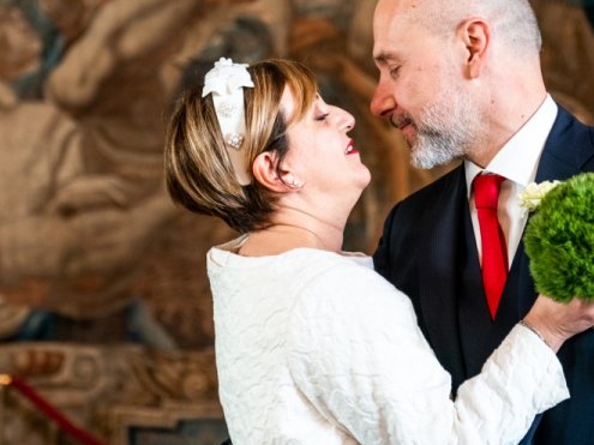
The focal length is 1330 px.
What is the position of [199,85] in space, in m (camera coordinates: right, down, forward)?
(-0.25, -0.35, 3.47)

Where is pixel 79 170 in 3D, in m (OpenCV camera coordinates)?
(-1.58, -0.38, 9.83)

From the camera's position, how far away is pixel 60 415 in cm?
937

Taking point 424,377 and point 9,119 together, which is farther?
point 9,119

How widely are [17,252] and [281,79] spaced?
6.74 meters

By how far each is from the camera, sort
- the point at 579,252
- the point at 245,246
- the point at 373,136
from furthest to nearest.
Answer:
the point at 373,136
the point at 245,246
the point at 579,252

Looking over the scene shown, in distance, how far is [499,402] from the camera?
9.85 ft

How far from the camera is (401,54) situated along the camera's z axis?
12.3ft

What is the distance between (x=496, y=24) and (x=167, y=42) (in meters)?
6.36

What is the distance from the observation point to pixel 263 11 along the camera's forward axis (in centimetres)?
975

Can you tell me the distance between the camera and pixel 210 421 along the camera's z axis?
9527 millimetres

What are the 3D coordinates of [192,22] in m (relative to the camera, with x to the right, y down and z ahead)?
(-0.76, -1.46, 9.80)

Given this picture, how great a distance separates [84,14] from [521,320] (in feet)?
23.6

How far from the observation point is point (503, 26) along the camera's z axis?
3676 mm

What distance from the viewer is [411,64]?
373 centimetres

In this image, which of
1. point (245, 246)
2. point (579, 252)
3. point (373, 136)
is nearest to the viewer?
point (579, 252)

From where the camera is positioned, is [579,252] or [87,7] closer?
[579,252]

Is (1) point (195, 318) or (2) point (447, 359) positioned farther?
(1) point (195, 318)

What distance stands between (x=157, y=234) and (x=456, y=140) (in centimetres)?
622

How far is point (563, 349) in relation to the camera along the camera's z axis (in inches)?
130

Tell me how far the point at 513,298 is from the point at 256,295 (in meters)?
0.68

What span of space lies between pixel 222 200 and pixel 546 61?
247 inches

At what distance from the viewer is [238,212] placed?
341 centimetres
